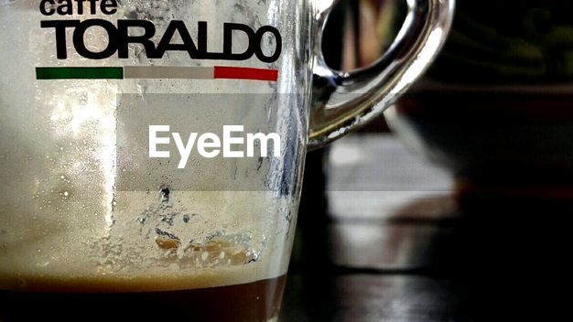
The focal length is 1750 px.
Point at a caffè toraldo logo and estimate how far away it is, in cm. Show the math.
Position in the image: (146, 37)
Edge pixels: (41, 21), (280, 48)
Span in the image = sqrt((280 - 41)**2 + (48 - 21)**2) = 241 px
Real span ~ 3.2 cm
Distance = focal length * real span / span in the image = 1750 * 3.2 / 241 = 23.2 cm
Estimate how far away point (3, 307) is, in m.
0.245
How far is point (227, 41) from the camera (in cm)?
23.9
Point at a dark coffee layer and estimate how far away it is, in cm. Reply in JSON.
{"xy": [129, 315], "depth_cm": 23.6}
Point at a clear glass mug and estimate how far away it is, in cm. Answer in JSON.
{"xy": [142, 104], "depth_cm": 23.4}
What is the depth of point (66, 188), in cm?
23.6
